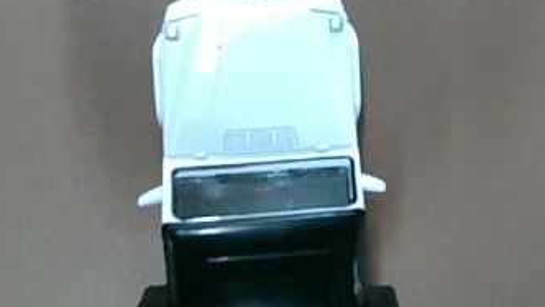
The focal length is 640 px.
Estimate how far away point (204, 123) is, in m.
0.14
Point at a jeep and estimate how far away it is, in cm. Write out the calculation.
Location: (260, 112)
Edge pixels: (163, 225), (363, 223)
Apparent span = √((363 - 163)² + (225 - 223)²) = 200 px
Real span ≈ 4.3 cm
Distance from the camera = focal length · real span / apparent span = 640 · 4.3 / 200 = 13.8 cm
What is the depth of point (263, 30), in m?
0.15
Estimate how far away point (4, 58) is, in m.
0.17
